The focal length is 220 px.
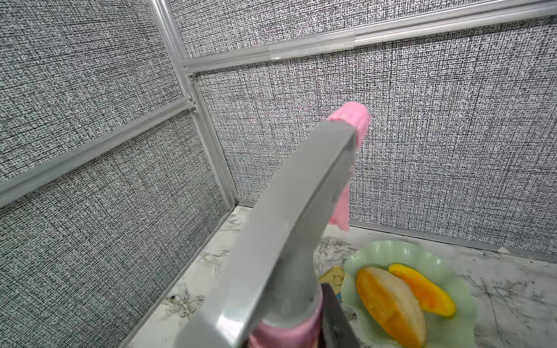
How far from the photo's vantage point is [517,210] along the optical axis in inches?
17.77

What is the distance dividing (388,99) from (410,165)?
0.519 feet

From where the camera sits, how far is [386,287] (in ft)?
1.34

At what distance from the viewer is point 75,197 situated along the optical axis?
1.552 feet

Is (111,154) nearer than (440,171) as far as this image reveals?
No

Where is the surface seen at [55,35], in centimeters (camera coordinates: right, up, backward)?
(-43.0, 24.8, -43.3)

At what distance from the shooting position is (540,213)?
433 millimetres

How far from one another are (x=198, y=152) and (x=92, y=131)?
0.28 metres

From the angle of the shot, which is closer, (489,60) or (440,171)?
(489,60)

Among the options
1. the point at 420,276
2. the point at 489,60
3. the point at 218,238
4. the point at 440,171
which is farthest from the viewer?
the point at 218,238

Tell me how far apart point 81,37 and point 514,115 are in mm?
851

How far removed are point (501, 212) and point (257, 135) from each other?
0.63m

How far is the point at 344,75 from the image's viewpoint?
0.48 meters

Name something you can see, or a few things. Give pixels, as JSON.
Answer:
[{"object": "grey-and-pink spray nozzle", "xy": [293, 221]}]

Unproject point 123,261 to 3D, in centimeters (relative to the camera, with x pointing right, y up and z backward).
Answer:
(-39.0, -20.6, -56.2)

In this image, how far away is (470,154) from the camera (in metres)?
0.44

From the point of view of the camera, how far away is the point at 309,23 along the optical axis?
0.45m

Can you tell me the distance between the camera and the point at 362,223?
65.4 cm
